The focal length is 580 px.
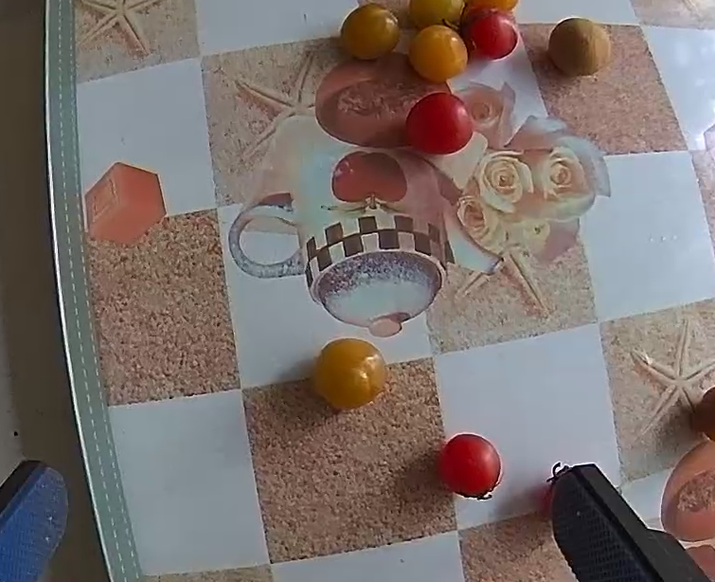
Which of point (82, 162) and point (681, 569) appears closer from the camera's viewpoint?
point (681, 569)

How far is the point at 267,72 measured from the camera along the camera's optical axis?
21.1 centimetres

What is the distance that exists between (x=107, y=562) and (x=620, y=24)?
0.293 meters

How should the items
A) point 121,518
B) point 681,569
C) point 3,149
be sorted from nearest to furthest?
point 681,569 → point 121,518 → point 3,149

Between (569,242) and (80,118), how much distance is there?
19.4cm

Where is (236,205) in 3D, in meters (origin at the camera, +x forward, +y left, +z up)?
(0.202, 0.043, 0.030)

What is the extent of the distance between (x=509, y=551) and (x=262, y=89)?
0.632 ft

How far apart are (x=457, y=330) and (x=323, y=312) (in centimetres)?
4.7

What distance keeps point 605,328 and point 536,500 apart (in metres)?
0.068

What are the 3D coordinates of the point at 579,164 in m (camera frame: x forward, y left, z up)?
(0.215, -0.088, 0.049)

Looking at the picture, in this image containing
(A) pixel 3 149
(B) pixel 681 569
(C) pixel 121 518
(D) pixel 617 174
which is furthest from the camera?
(D) pixel 617 174

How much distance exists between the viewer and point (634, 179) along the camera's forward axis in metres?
0.217

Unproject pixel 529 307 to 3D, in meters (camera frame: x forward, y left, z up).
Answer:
(0.205, -0.062, -0.006)

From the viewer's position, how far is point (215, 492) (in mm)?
186

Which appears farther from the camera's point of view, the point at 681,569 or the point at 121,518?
the point at 121,518

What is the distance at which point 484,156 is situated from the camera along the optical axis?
213 mm

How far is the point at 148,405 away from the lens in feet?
0.620

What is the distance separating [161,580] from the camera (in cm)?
17.9

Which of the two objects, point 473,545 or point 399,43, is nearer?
point 473,545

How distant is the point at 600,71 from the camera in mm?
225

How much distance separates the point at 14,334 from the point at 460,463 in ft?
0.528

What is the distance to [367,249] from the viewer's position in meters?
0.203

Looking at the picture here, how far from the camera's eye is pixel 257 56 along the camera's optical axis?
0.212 m
